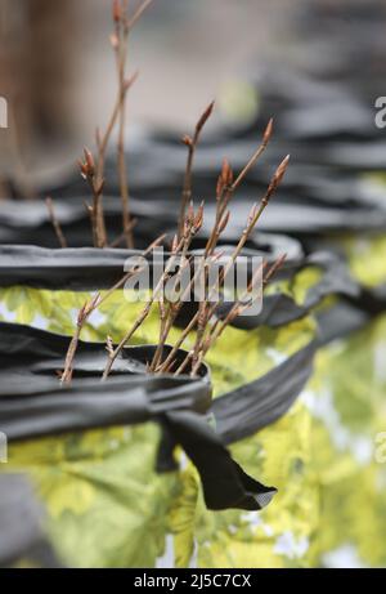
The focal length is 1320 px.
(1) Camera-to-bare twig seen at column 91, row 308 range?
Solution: 74.3 cm or so.
